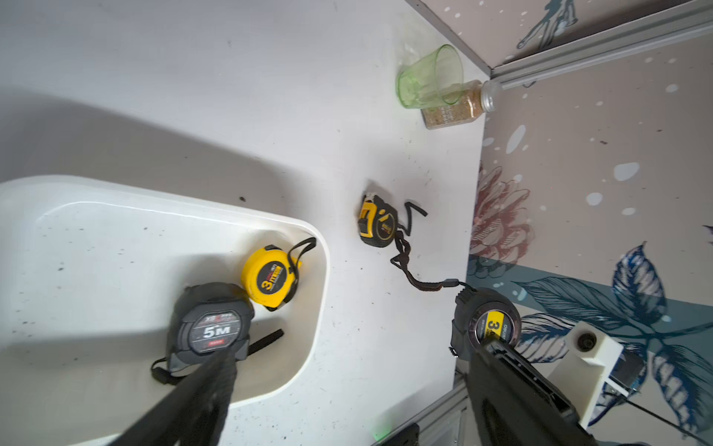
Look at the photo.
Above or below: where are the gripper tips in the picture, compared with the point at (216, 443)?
above
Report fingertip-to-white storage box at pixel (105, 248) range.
about 23.9 cm
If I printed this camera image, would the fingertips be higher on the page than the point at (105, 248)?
no
